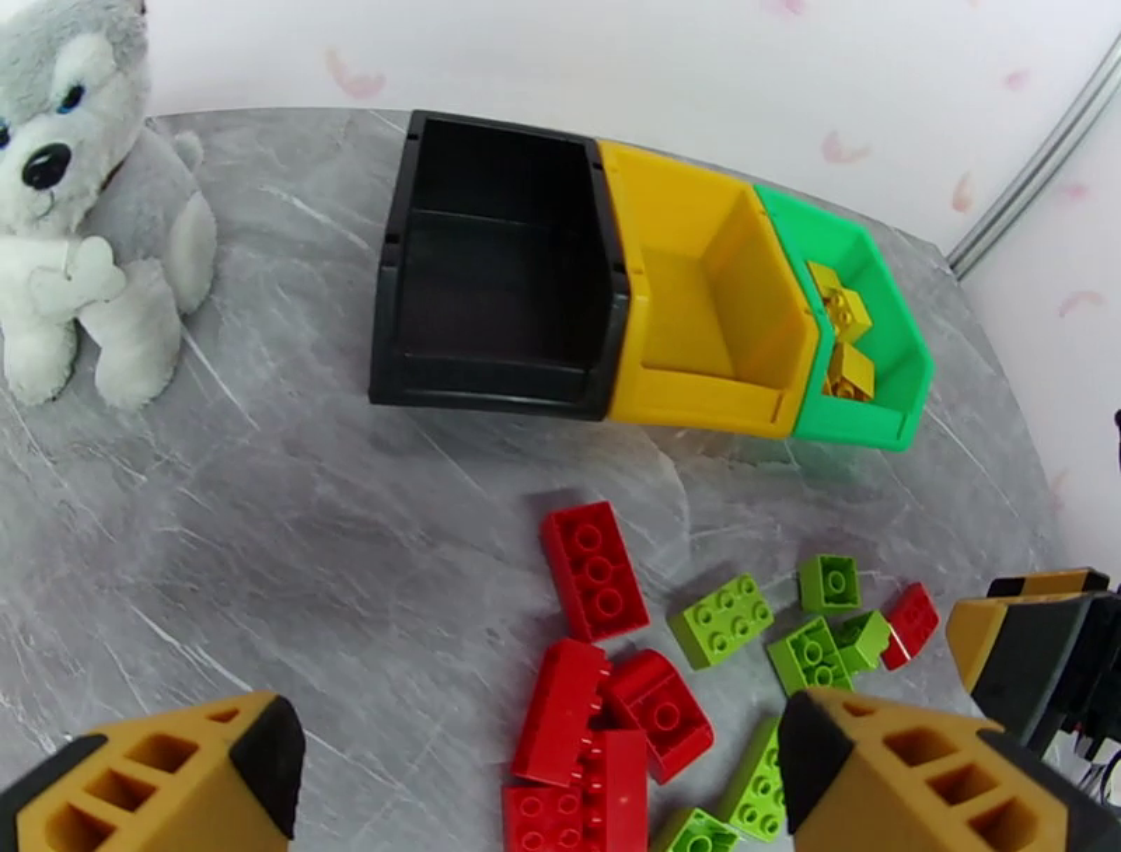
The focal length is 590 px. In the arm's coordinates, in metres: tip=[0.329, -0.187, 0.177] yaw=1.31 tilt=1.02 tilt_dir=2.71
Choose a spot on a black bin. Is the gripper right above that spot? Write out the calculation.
Black bin: pixel (503, 290)
Going straight down, the gripper lands at: (441, 735)
Error right in the picture ≈ 0.020 m
Error up in the picture ≈ 0.256 m
Picture right, in the arm's axes = (cos(yaw), sin(yaw)) = (cos(1.31), sin(1.31)) = (0.258, 0.966)
Picture up, in the arm's axes = (-sin(yaw), cos(yaw)) = (-0.966, 0.258)
Move = error right × picture right + error up × picture up = 0.020 × (0.258, 0.966) + 0.256 × (-0.966, 0.258) = (-0.242, 0.085) m
Goal = tip + move = (0.329, -0.187) + (-0.242, 0.085) = (0.087, -0.102) m
Length of the move = √((-0.242)² + 0.085²) = 0.256 m
Lined up (within 0.02 m)? 0.256 ≥ 0.02, so no
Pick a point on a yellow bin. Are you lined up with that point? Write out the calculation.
Yellow bin: pixel (722, 327)
Going straight down, the gripper lands at: (441, 735)
Error right in the picture ≈ 0.174 m
Error up in the picture ≈ 0.262 m
Picture right, in the arm's axes = (cos(yaw), sin(yaw)) = (cos(1.31), sin(1.31)) = (0.258, 0.966)
Picture up, in the arm's axes = (-sin(yaw), cos(yaw)) = (-0.966, 0.258)
Move = error right × picture right + error up × picture up = 0.174 × (0.258, 0.966) + 0.262 × (-0.966, 0.258) = (-0.208, 0.236) m
Goal = tip + move = (0.329, -0.187) + (-0.208, 0.236) = (0.121, 0.049) m
Length of the move = √((-0.208)² + 0.236²) = 0.315 m
Lined up (within 0.02 m)? 0.315 ≥ 0.02, so no
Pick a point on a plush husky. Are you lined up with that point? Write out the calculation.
Plush husky: pixel (107, 220)
Going straight down, the gripper lands at: (441, 735)
Error right in the picture ≈ -0.183 m
Error up in the picture ≈ 0.173 m
Picture right, in the arm's axes = (cos(yaw), sin(yaw)) = (cos(1.31), sin(1.31)) = (0.258, 0.966)
Picture up, in the arm's axes = (-sin(yaw), cos(yaw)) = (-0.966, 0.258)
Move = error right × picture right + error up × picture up = -0.183 × (0.258, 0.966) + 0.173 × (-0.966, 0.258) = (-0.214, -0.132) m
Goal = tip + move = (0.329, -0.187) + (-0.214, -0.132) = (0.115, -0.319) m
Length of the move = √((-0.214)² + (-0.132)²) = 0.251 m
Lined up (within 0.02 m)? 0.251 ≥ 0.02, so no
